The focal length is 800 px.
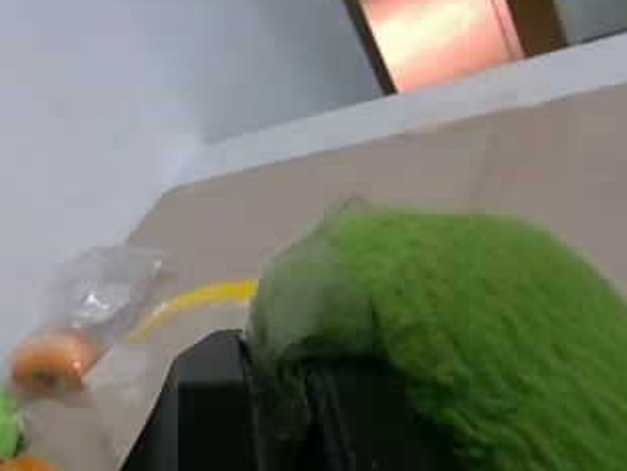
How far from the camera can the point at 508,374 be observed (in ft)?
0.249

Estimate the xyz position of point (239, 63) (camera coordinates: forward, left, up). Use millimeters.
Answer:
(1020, 94, 214)

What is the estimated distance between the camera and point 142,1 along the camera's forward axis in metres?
0.879

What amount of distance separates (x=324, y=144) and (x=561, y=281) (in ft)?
2.363

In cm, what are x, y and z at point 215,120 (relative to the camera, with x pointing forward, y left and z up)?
(96.1, 11.8, 13.6)

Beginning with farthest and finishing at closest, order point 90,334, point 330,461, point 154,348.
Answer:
1. point 90,334
2. point 154,348
3. point 330,461

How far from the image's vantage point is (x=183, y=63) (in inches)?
36.31

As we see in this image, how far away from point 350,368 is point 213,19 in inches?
37.67

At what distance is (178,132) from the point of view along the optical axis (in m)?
0.902

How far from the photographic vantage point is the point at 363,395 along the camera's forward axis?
7.3 cm

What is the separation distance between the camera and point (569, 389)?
77 millimetres

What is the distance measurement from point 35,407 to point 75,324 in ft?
0.241

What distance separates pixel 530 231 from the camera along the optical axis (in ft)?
0.296

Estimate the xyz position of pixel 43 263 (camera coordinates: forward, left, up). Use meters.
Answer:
(0.710, 0.247, -0.025)

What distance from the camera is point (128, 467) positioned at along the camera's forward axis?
7.0 cm

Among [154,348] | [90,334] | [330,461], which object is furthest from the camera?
[90,334]

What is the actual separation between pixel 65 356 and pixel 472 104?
40.8 cm

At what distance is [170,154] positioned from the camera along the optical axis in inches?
34.78

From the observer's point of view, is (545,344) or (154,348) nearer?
(545,344)

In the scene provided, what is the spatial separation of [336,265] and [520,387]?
0.84 inches

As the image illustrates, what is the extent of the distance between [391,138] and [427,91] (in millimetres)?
95

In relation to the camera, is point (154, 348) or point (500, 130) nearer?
point (154, 348)

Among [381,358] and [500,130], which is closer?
[381,358]
